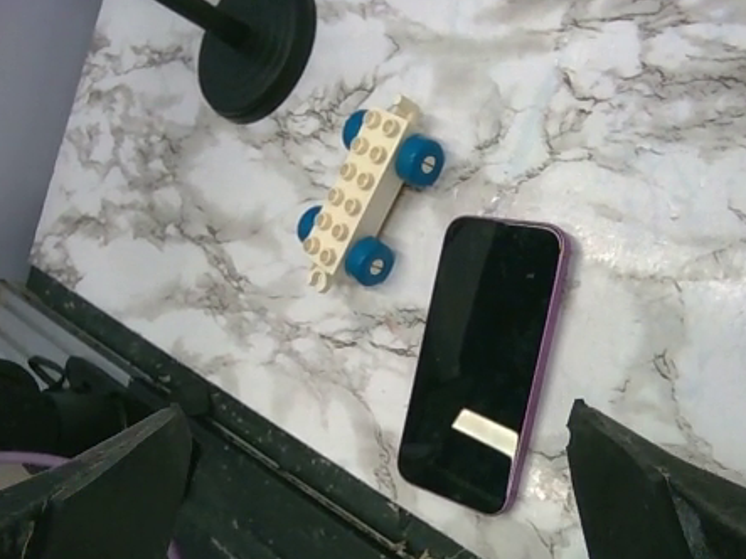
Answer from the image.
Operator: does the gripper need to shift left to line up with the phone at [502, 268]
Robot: Nope.
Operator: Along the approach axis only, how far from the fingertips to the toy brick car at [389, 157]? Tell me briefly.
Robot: Close to 23.0 cm.
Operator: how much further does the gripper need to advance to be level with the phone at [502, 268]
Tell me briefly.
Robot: Roughly 16.1 cm.
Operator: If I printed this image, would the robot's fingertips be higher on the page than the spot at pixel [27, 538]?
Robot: Yep.
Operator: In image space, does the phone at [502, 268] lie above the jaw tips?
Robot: Yep.
